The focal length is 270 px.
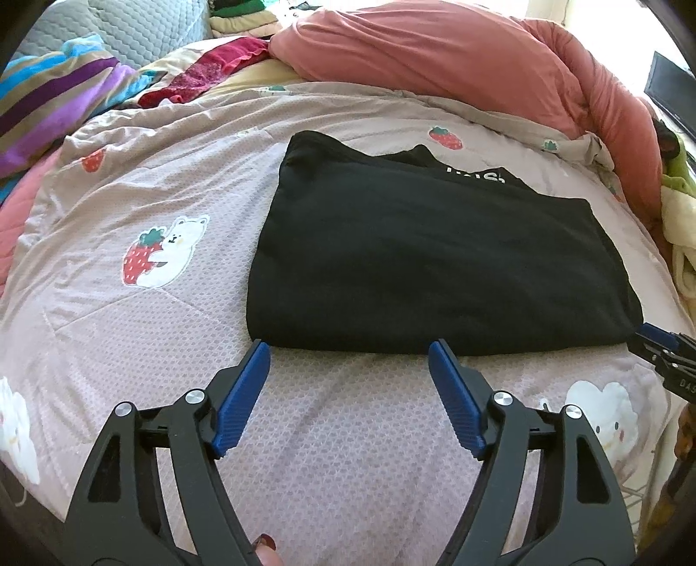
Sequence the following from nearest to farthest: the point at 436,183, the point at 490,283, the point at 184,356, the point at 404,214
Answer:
the point at 184,356 → the point at 490,283 → the point at 404,214 → the point at 436,183

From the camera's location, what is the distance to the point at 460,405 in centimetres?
7.6

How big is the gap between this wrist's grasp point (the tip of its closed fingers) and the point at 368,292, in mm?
47

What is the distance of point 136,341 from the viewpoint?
0.15 m

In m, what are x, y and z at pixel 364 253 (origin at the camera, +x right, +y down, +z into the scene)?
(0.011, -0.017, 0.180)

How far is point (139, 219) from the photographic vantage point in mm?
227

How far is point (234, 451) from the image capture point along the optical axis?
116 mm

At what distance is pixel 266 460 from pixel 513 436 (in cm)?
12.2

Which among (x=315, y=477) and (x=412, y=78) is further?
(x=412, y=78)

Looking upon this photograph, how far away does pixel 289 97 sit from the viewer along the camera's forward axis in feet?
1.12

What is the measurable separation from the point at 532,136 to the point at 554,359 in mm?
460

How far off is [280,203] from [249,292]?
0.286ft

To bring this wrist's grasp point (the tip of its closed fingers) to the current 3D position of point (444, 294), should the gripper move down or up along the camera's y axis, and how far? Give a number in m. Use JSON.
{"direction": "up", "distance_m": 0.024}

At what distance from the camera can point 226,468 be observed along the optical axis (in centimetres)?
10.8

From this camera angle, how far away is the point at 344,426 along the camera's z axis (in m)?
0.13

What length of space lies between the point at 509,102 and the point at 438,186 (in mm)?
366

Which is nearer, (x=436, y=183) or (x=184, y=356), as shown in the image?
(x=184, y=356)

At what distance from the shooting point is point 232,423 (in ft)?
0.22

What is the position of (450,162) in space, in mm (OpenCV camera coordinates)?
(142, -159, 325)

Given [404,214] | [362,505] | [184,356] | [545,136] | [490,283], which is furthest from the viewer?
[545,136]

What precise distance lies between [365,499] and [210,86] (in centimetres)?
78.4

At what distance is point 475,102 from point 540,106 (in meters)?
0.15

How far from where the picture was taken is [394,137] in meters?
0.34

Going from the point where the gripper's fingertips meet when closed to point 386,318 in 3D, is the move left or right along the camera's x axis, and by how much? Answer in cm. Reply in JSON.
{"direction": "right", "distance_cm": 2.4}

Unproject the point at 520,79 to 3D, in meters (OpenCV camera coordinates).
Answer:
(0.343, -0.395, 0.334)

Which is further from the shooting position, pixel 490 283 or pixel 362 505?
pixel 490 283

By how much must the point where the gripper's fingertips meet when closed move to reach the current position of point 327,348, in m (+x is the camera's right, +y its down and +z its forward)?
(-0.012, 0.007, 0.025)
